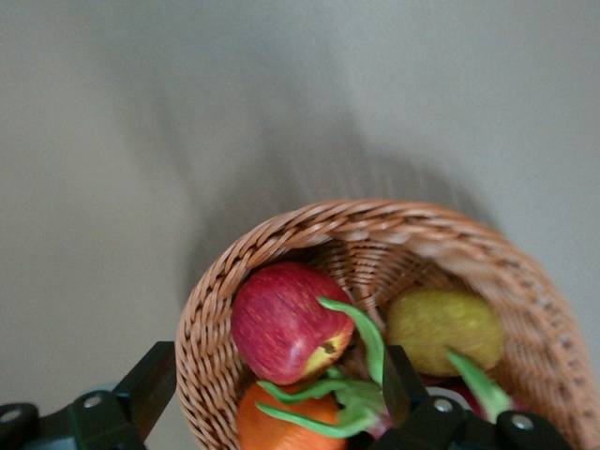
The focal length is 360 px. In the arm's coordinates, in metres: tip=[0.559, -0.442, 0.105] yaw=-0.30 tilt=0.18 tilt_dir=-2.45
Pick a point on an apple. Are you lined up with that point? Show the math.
Apple: pixel (288, 337)
Going straight down, the gripper lands at: (289, 330)
Offset right in the picture ≈ -0.001 m
Offset up in the picture ≈ -0.004 m
Picture right, in the arm's axes = (cos(yaw), sin(yaw)) = (cos(-0.30), sin(-0.30)) = (0.955, -0.296)
Picture up, in the arm's axes = (-sin(yaw), cos(yaw)) = (0.296, 0.955)
Move = offset right · picture right + offset up · picture up = -0.001 · (0.955, -0.296) + (-0.004) · (0.296, 0.955) = (-0.002, -0.004) m
Goal = tip + move = (0.559, -0.442) + (-0.002, -0.004) = (0.557, -0.446) m
Length of the move = √((-0.002)² + (-0.004)²) = 0.004 m
Lined up (within 0.02 m)? 0.004 < 0.02, so yes
